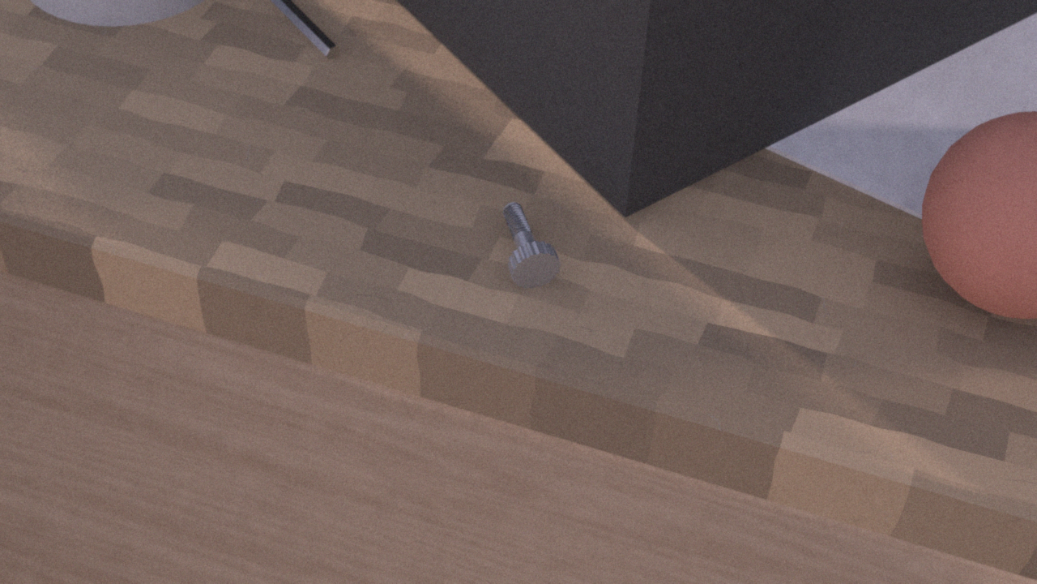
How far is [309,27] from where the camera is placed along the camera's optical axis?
0.484m

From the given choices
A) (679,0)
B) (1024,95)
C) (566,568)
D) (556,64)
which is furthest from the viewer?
(566,568)

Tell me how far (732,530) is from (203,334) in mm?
474

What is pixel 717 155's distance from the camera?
440mm

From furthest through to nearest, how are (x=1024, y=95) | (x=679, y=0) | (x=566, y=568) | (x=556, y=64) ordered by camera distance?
(x=566, y=568)
(x=1024, y=95)
(x=556, y=64)
(x=679, y=0)

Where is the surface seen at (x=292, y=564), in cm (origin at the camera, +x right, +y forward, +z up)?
(-17.0, 108.2, -20.5)

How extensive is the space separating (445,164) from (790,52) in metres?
0.110

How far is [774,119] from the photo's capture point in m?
0.447

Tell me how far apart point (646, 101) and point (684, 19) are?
0.026 metres

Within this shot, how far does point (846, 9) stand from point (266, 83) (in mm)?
186

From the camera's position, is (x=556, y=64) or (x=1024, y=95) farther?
(x=1024, y=95)

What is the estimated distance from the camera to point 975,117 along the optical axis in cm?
46.7

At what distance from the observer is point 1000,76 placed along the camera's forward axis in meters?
0.482

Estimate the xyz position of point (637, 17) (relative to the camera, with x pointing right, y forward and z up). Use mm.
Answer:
(31, 381, 73)

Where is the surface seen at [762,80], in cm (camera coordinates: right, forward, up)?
(7.3, 42.9, 6.3)

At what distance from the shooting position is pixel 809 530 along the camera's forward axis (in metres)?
1.116

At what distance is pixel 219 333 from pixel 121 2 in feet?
0.422

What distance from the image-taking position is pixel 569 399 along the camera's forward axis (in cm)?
39.6

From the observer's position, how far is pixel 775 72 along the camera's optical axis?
43.0 centimetres

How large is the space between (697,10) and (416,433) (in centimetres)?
81.3

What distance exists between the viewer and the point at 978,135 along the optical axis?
1.271ft

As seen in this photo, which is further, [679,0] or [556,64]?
[556,64]

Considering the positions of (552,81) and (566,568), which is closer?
(552,81)
